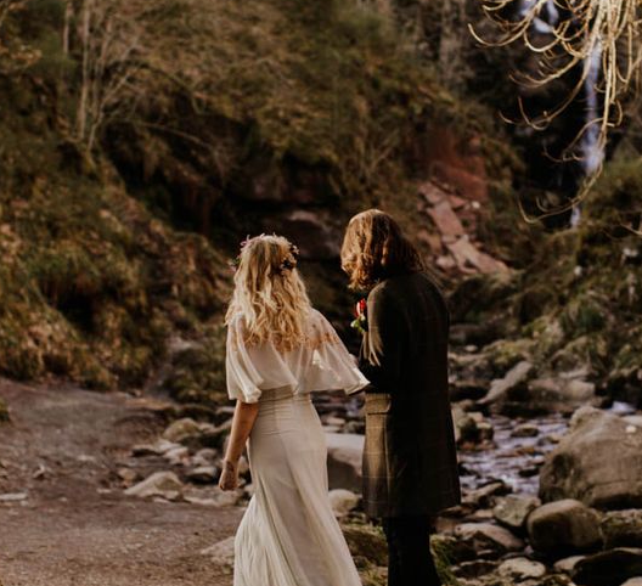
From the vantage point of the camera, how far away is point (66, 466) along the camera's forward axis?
489 inches

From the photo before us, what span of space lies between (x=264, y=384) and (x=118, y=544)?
5116mm

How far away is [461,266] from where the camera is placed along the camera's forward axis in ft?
97.9

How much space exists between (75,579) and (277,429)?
12.2 ft

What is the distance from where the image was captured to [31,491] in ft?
37.0

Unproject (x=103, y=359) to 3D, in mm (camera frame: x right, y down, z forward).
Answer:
(-3708, 1134, 18232)

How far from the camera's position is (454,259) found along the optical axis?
98.5ft

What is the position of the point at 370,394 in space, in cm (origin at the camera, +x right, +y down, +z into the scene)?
(21, 44, 452)

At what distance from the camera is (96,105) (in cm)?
2290

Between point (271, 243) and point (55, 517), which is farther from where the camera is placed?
point (55, 517)

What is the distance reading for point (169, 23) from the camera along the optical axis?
89.5ft

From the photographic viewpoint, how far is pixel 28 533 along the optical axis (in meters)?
9.27

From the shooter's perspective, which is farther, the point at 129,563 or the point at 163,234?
the point at 163,234

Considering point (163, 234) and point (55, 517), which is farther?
point (163, 234)

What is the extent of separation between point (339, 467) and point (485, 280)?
53.7 feet

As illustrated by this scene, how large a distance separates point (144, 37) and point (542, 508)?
19332 millimetres

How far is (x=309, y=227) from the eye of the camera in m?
26.6

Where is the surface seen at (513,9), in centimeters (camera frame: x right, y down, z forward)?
(679, -1001, 3672)

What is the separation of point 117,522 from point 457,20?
3032cm

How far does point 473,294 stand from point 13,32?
12.5 metres

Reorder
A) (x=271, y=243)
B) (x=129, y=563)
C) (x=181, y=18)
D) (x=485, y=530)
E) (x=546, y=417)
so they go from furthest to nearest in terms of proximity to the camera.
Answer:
(x=181, y=18)
(x=546, y=417)
(x=485, y=530)
(x=129, y=563)
(x=271, y=243)

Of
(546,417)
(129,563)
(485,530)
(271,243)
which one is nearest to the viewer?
(271,243)

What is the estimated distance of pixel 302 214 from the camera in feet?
88.2
